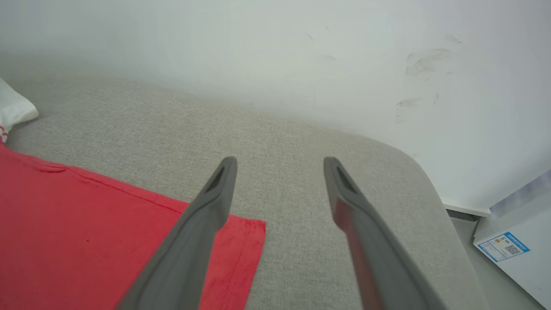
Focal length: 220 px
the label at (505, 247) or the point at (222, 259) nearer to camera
point at (222, 259)
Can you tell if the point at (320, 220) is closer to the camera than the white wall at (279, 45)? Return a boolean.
True
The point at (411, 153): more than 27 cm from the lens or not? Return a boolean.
True
